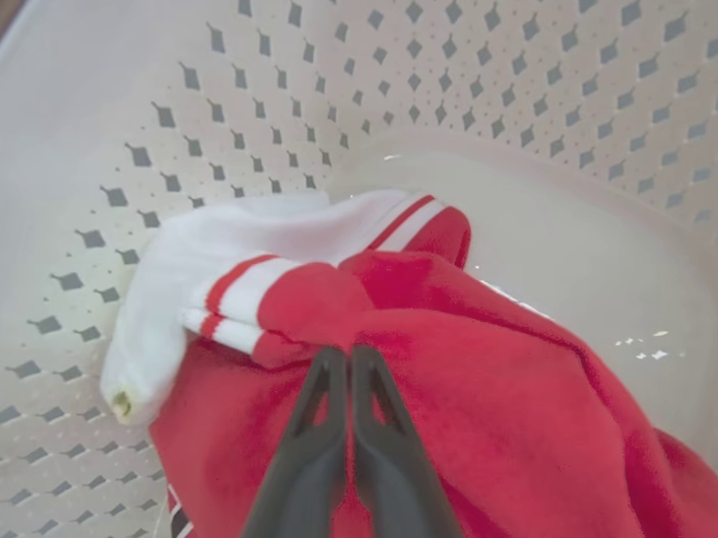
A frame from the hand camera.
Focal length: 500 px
Question: What's the z-distance of the surface at [619, 146] from the camera, in centimetres? Format: JSON
Answer: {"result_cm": 16.4}

Question: How long would a straight line from the surface at [457, 163] to the surface at [619, 146] be, in centimetres? Format: JSON
Answer: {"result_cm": 6.1}

Question: Which one is closer to the lens, the surface at [226, 172] or the surface at [82, 89], in this image? Format: JSON
Answer: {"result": "surface at [82, 89]"}

Question: Along the viewing direction, how far away is the surface at [674, 358], in centimetres? Format: JSON
Answer: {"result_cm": 18.6}

Question: Depth to the surface at [544, 173], please. (in centimetres) Format: JSON
Answer: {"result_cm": 19.1}

Question: Give me the range from the camera to the surface at [580, 85]. (in centimetres) Format: JSON
Answer: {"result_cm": 15.0}

Question: How far is the surface at [457, 163] from me, looking through this camera, in centimetres? Format: JSON
Answer: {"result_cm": 20.5}

